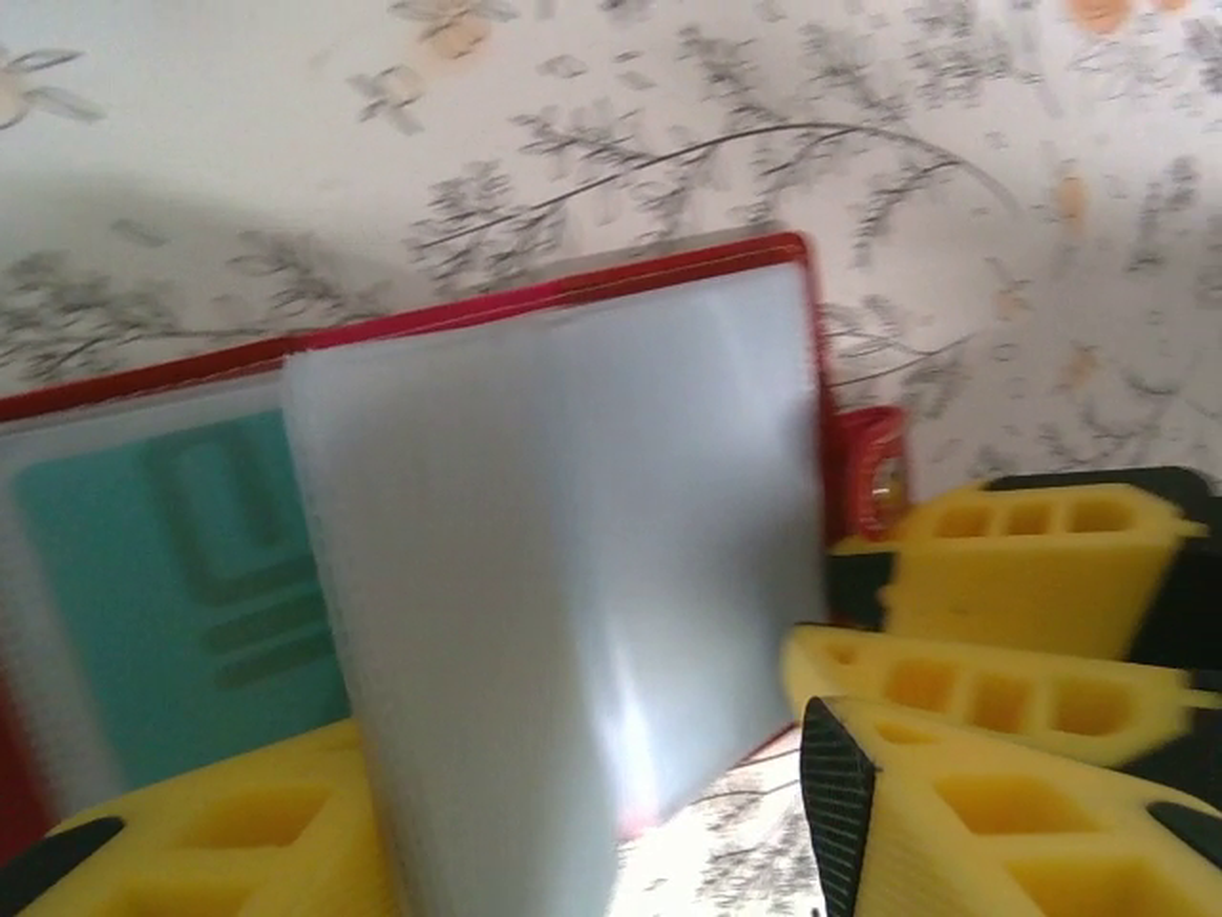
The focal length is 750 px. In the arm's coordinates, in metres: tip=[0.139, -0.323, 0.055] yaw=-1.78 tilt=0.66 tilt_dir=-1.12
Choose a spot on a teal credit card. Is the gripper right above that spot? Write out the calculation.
Teal credit card: at (172, 535)
Going straight down, the gripper lands at: (564, 687)
Offset right in the image: about -0.049 m
Offset up in the image: about 0.025 m
Image right, in the arm's axes = (cos(yaw), sin(yaw)) = (cos(-1.78), sin(-1.78)) = (-0.208, -0.978)
Image up, in the arm's axes = (-sin(yaw), cos(yaw)) = (0.978, -0.208)
Move = offset right * image right + offset up * image up = -0.049 * (-0.208, -0.978) + 0.025 * (0.978, -0.208) = (0.035, 0.043) m
New position = tip + move = (0.139, -0.323) + (0.035, 0.043) = (0.174, -0.280) m
Length of the move = sqrt(0.035^2 + 0.043^2) = 0.055 m
Lined up (within 0.02 m)? 0.055 >= 0.02, so no
